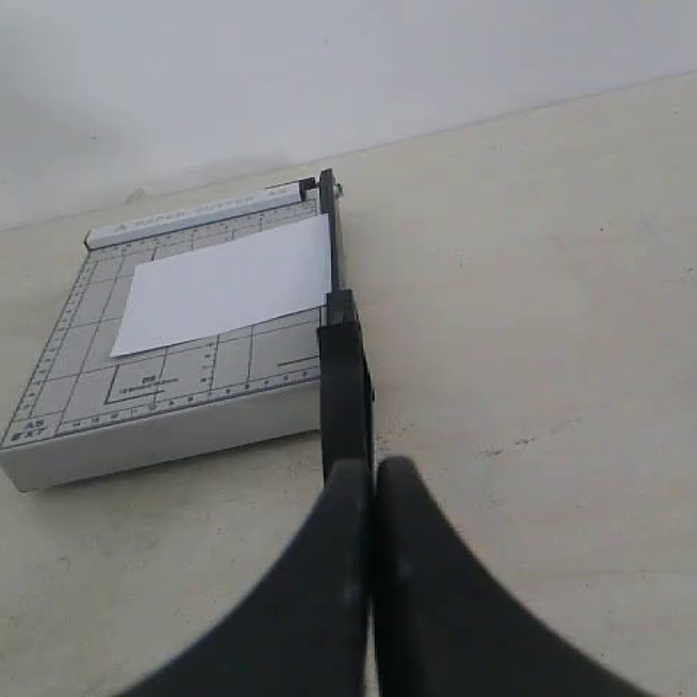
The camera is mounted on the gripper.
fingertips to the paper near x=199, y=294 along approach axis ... 32.3 centimeters
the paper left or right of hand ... left
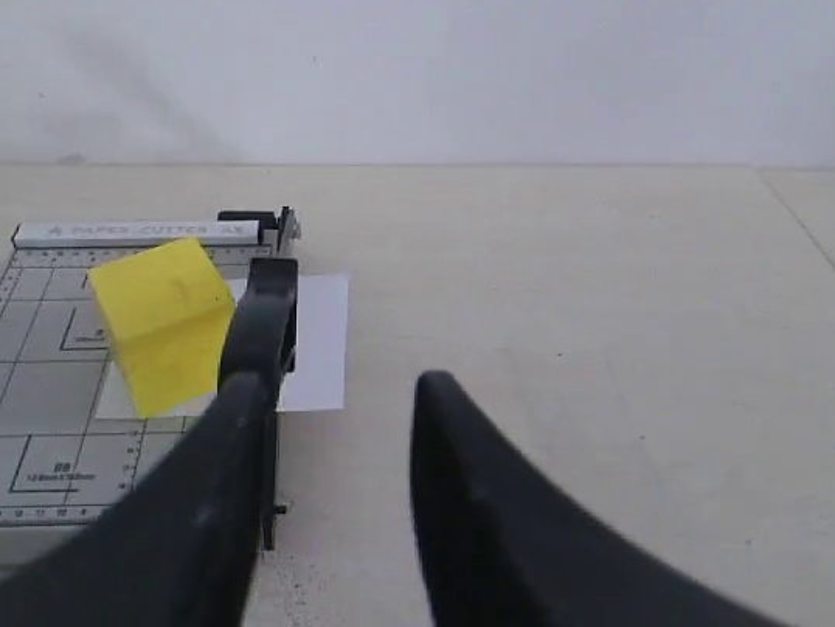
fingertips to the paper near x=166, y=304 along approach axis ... 24.5 centimeters
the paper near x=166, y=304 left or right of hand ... left
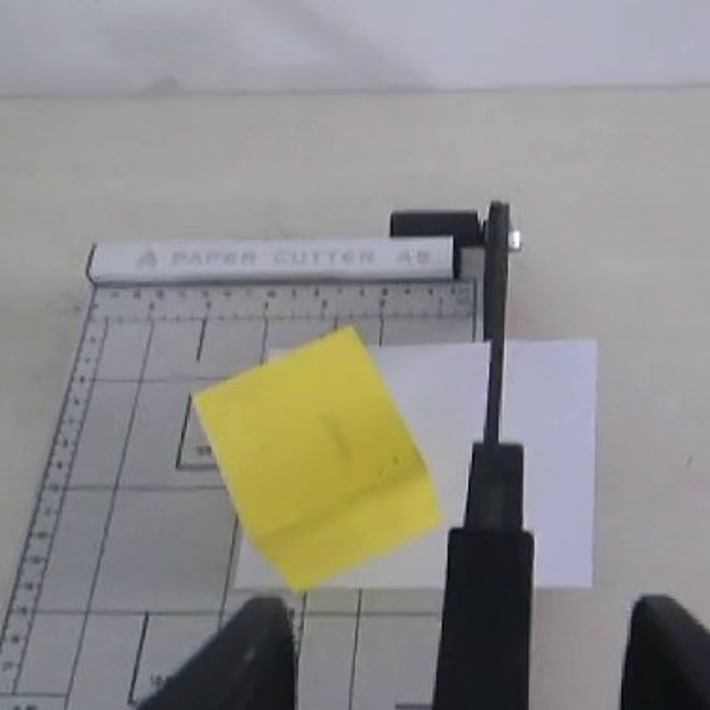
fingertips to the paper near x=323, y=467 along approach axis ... 17.1 centimeters
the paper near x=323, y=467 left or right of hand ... left
